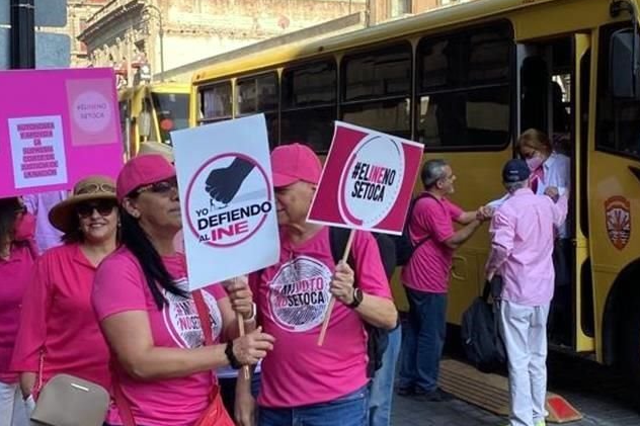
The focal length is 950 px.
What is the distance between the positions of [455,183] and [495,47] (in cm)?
123

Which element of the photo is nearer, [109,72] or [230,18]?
[109,72]

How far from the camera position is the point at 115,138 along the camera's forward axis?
16.7ft

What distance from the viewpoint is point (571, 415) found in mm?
6365

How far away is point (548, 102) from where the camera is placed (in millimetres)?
7505

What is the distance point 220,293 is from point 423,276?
12.5 ft

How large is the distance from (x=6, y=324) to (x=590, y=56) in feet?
14.5

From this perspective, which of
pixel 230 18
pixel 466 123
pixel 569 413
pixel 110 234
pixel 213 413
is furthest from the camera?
pixel 230 18

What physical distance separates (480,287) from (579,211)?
1.38 meters

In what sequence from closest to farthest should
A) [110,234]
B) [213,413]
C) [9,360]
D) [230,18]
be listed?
[213,413] → [110,234] → [9,360] → [230,18]

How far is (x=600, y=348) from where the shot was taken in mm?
6641

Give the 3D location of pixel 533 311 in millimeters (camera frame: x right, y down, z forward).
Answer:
(1339, 617, 5901)

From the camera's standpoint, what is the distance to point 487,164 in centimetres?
782

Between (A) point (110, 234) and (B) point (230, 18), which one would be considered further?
(B) point (230, 18)

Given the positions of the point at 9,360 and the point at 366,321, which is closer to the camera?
the point at 366,321

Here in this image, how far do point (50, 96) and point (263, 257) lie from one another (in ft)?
7.47

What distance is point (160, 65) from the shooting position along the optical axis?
5303 centimetres

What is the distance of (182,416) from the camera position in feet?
9.38

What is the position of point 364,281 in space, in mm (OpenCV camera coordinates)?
(157, 244, 3358)

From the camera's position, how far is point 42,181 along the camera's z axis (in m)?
4.81

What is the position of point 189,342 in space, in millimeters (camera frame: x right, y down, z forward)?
(-399, 398, 2919)

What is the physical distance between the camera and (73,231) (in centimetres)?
373

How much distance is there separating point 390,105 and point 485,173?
5.35 ft
